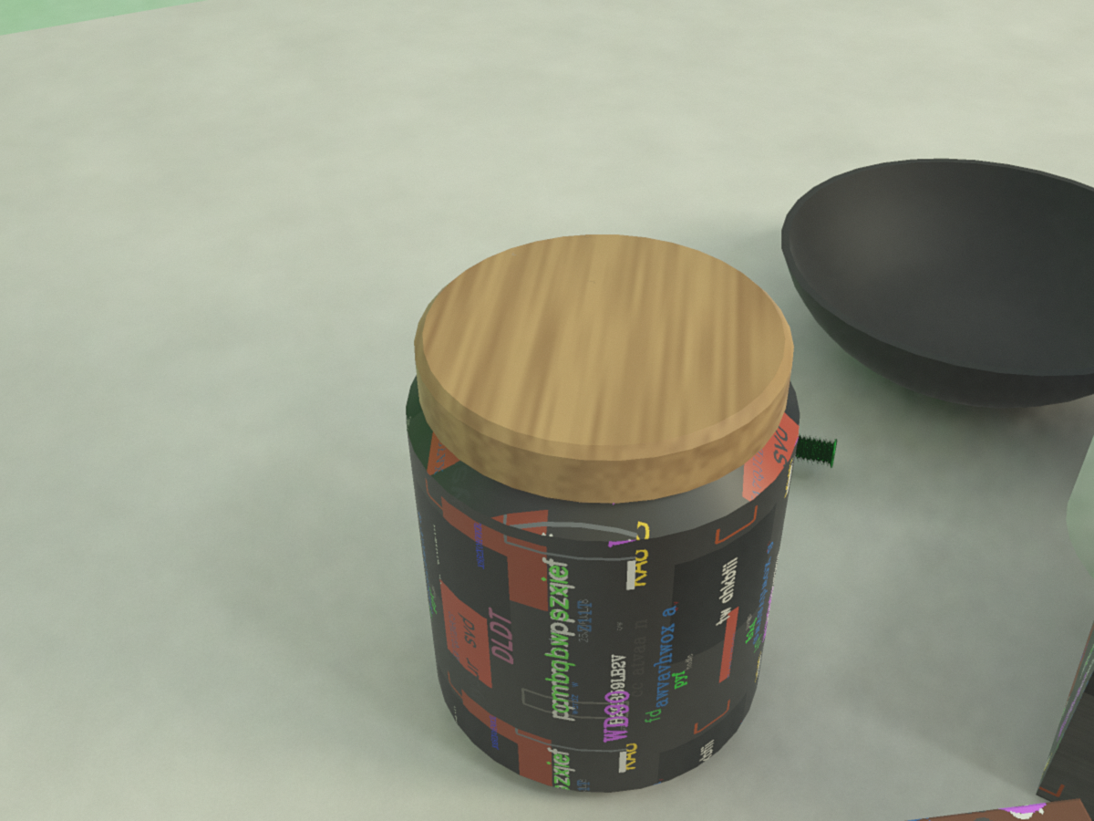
[request] What distance separates the bowl at 953,277 from the camera?
[reply] 0.451 m
[request] Pixel 695,240 is how far from the camera?
[reply] 0.486 m
[request] Is the jar at 601,503 farther from the camera than pixel 234,536? True or false?
[reply] false
[request] Can you tell how far pixel 760,785 is from the camera?
[reply] 0.283 m
[request] camera to pixel 1034,475 distance pls
[reply] 0.369 m
[request] depth check: pixel 1062,165 vs pixel 1066,439, which is farther
[reply] pixel 1062,165
[request] Does pixel 1005,400 lie beyond 0.8 m of the camera? True or false?
[reply] false
[request] How much is the distance from the jar at 601,503 to the bowl at 953,277?
[reply] 0.284 m
